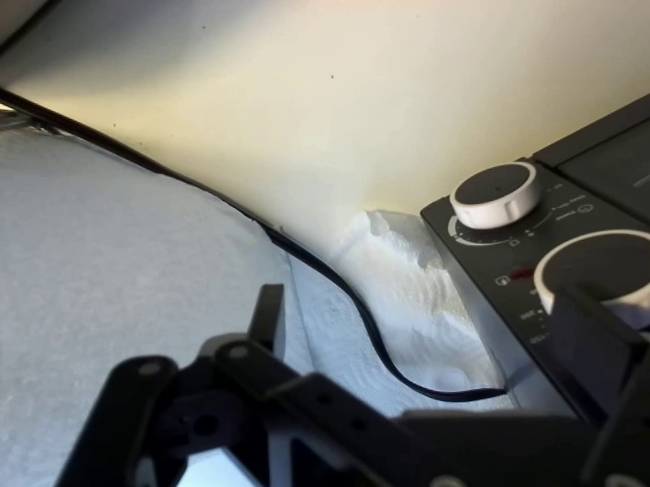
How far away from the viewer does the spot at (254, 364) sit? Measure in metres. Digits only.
0.110
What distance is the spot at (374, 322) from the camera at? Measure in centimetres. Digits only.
33.7
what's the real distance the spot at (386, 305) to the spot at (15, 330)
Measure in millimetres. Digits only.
219
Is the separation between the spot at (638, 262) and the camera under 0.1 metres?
Nope.
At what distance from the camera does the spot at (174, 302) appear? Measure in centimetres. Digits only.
22.0
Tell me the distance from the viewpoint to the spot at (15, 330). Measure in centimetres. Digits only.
15.8
